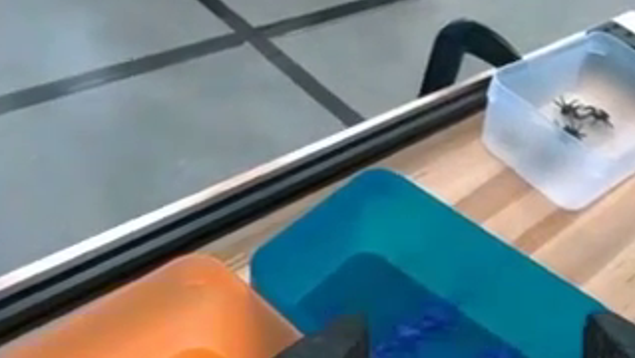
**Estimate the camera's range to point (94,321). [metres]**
About 0.3m.

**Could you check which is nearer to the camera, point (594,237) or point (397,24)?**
Point (594,237).

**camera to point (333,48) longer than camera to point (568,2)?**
No.

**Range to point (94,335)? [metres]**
About 0.3m.

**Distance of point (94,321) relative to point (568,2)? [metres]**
About 3.0m.

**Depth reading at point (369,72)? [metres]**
About 2.2m.

